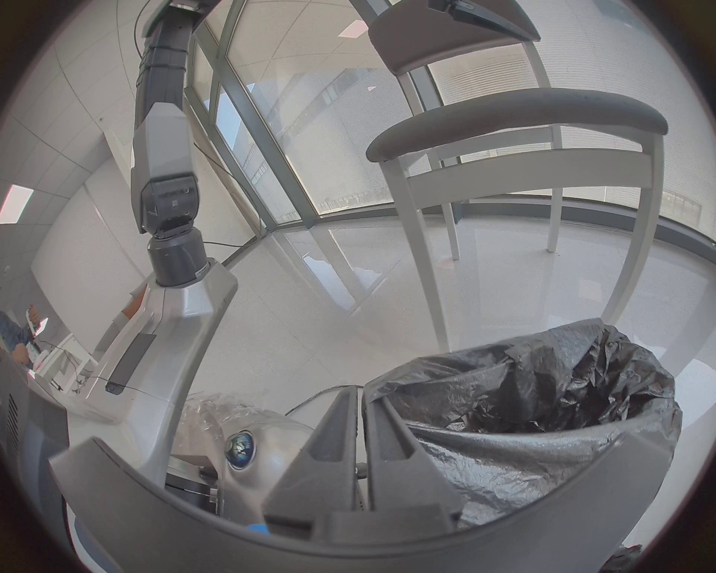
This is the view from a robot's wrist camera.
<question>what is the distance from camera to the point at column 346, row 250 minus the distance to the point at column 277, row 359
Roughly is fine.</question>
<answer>43 centimeters</answer>
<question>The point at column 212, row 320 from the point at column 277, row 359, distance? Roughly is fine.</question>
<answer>52 centimeters</answer>
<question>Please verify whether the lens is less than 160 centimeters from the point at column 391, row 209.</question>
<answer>Yep</answer>
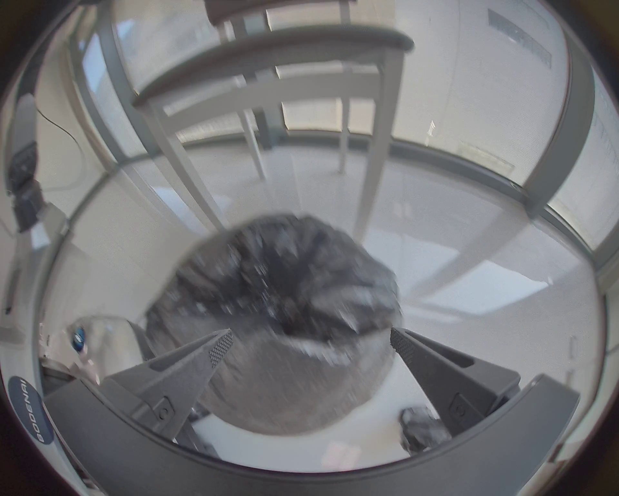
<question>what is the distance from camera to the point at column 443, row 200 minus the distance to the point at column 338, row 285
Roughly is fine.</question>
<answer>36 centimeters</answer>
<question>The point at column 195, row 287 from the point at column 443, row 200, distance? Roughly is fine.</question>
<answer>76 centimeters</answer>
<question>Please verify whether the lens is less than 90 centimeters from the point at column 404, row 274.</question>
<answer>Yep</answer>
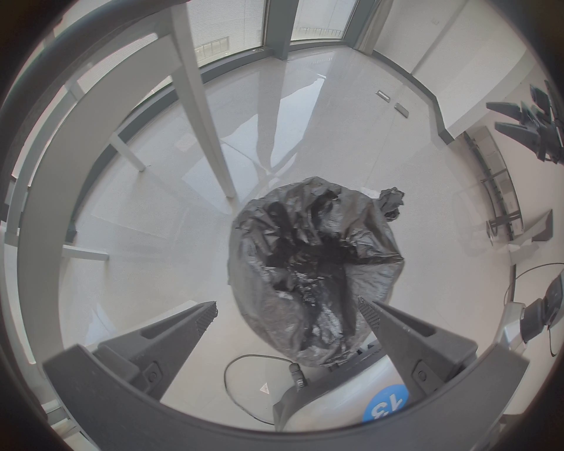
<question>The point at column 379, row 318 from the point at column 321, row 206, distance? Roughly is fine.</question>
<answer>15 centimeters</answer>
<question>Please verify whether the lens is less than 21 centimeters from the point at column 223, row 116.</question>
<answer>Nope</answer>
